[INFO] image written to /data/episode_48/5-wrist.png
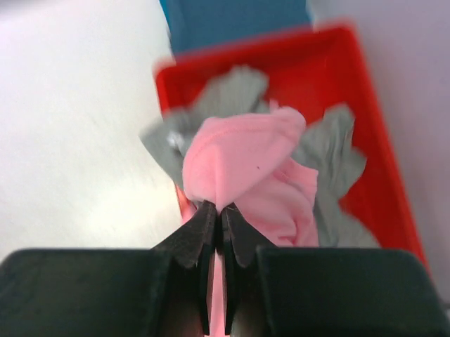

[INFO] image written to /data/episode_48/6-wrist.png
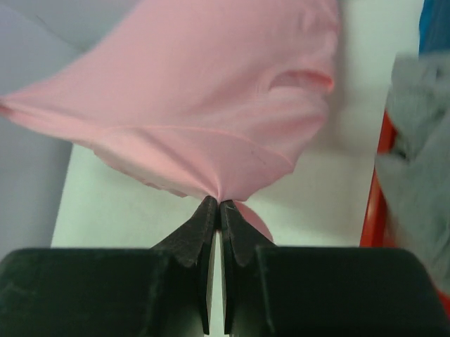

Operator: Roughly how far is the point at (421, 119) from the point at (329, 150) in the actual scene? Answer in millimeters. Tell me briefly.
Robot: Close to 163 mm.
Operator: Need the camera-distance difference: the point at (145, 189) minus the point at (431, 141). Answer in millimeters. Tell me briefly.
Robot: The point at (145, 189) is farther by 375 mm.
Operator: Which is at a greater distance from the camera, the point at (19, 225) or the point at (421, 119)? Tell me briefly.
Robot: The point at (19, 225), it's more distant.
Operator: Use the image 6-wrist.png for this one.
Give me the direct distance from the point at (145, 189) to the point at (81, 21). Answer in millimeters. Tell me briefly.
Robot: I'd say 484 mm.
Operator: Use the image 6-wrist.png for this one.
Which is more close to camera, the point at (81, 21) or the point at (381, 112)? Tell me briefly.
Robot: That would be the point at (381, 112).
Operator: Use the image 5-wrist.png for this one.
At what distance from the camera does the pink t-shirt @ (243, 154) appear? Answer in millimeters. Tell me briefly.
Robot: About 159 mm.
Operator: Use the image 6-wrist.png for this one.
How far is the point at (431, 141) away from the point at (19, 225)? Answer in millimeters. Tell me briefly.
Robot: ~963 mm
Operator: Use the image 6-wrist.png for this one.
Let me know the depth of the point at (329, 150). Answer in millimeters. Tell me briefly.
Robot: Around 474 mm.
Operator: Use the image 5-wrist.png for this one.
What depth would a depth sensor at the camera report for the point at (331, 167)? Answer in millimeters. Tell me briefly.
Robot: Its depth is about 414 mm.
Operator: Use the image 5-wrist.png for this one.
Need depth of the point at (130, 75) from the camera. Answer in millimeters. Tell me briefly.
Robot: That's 477 mm.
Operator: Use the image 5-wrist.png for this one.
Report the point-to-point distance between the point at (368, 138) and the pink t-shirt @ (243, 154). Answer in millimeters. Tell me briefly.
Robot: It comes to 303 mm.
